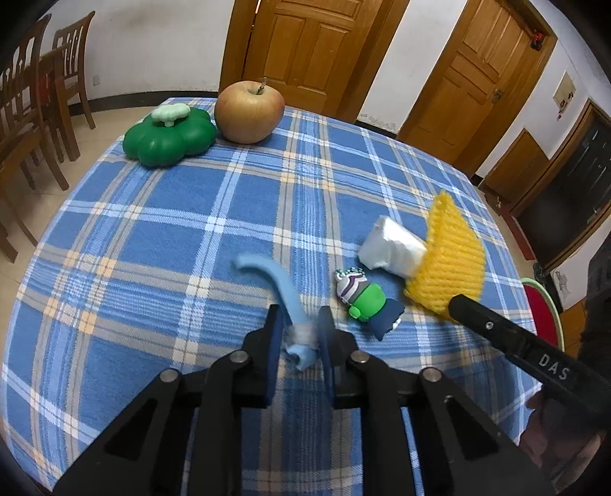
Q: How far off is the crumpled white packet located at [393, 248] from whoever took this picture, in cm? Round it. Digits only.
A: 14
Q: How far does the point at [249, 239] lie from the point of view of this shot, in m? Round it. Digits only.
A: 0.15
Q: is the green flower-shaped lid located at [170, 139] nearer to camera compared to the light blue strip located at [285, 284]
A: no
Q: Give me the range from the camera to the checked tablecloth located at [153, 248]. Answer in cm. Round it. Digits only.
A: 13
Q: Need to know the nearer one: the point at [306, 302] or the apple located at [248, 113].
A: point at [306, 302]
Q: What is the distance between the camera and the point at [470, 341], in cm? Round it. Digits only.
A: 15
